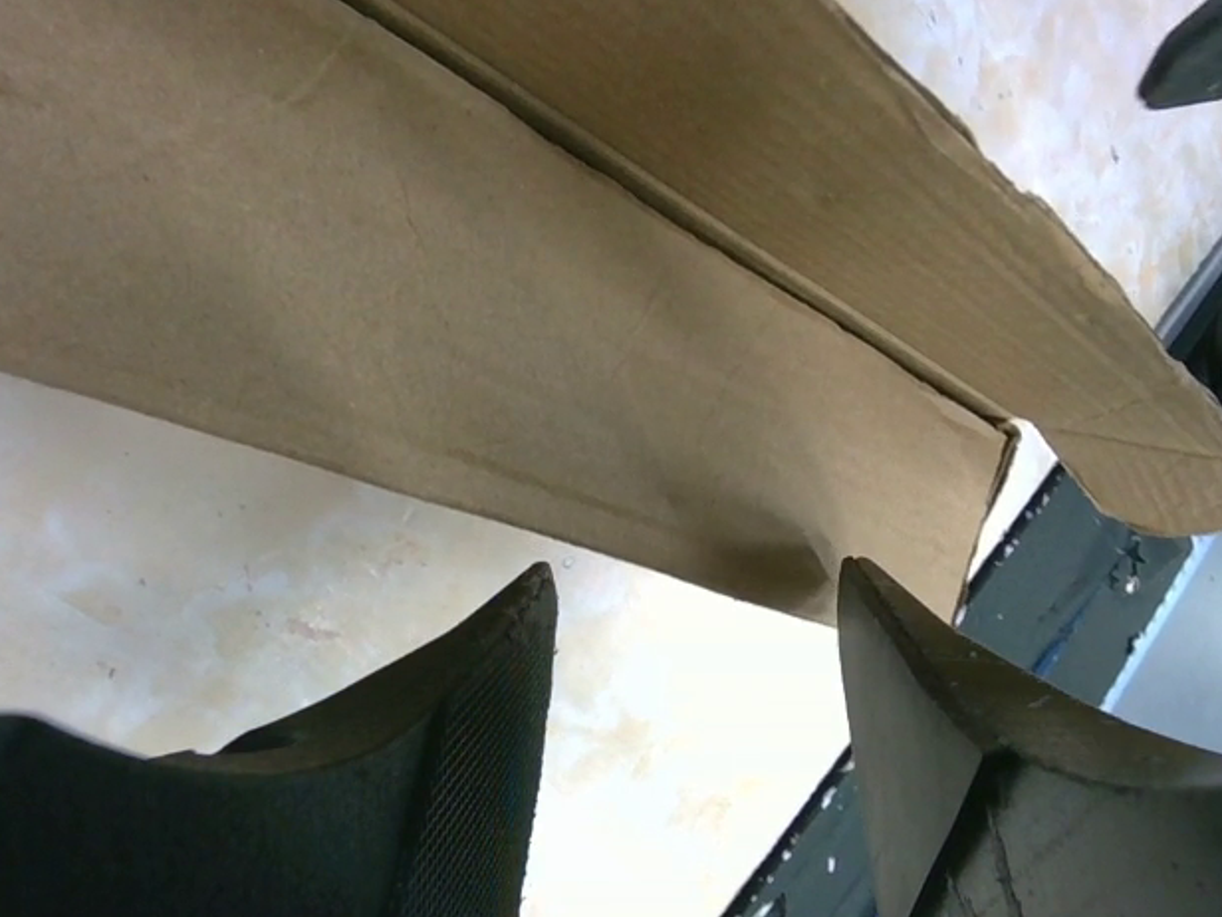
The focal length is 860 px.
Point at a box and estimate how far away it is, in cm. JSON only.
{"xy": [580, 261], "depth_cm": 11.6}
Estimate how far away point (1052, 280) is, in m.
0.109
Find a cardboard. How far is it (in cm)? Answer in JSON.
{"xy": [207, 215], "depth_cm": 8.9}
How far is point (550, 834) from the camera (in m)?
0.235
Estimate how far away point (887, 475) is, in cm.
15.9
